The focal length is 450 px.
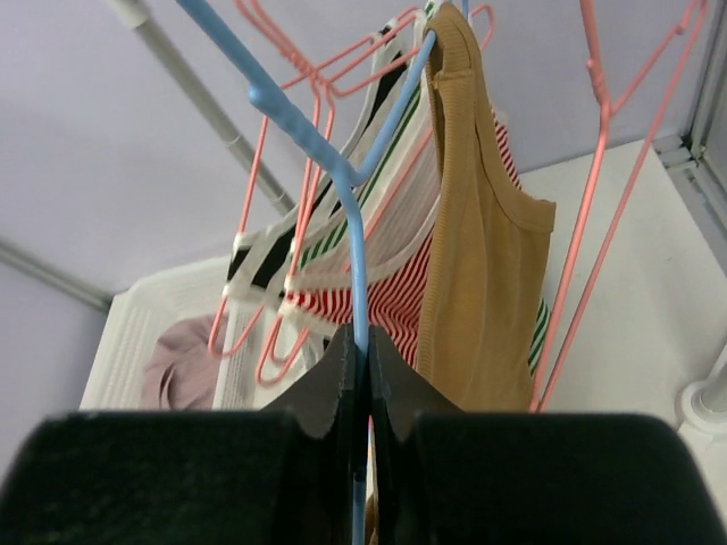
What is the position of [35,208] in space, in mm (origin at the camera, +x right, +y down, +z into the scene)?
(-573, -119, 759)

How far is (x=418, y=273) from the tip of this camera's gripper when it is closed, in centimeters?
29.5

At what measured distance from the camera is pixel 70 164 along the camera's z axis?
2.226ft

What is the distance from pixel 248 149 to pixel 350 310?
236mm

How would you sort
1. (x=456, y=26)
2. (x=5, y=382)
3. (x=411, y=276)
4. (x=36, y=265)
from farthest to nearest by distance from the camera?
(x=36, y=265) > (x=5, y=382) > (x=411, y=276) > (x=456, y=26)

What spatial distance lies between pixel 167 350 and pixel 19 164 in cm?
36.2

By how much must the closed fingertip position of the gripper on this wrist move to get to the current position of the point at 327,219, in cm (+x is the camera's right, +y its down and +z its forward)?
(-3.2, -6.8, 22.6)

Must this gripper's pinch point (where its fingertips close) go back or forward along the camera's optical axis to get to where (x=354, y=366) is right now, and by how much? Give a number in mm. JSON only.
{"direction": "back", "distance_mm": 42}

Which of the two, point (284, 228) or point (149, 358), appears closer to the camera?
point (284, 228)

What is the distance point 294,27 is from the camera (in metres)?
0.524

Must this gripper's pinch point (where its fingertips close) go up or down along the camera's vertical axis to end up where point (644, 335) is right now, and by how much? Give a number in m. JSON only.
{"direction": "down", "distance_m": 0.053}

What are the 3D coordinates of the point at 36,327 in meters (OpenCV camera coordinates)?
(-0.657, 0.099, 0.872)

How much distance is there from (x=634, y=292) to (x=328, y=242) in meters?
0.440

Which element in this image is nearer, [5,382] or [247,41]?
[247,41]

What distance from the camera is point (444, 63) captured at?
0.653 feet

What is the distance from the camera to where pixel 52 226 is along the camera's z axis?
801 millimetres

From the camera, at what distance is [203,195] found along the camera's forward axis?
2.467 ft

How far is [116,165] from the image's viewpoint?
0.685m

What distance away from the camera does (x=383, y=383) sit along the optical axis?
0.094 m

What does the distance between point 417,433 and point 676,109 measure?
811 millimetres

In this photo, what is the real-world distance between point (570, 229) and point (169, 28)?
0.596 metres

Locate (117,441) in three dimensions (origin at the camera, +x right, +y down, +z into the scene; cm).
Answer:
(-1.9, 1.2, 3.3)

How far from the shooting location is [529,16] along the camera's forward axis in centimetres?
52.7

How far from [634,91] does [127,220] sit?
84.4 cm

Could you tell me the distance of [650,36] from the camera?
0.556m

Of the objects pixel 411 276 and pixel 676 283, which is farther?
pixel 676 283

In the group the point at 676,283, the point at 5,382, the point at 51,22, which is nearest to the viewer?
the point at 51,22
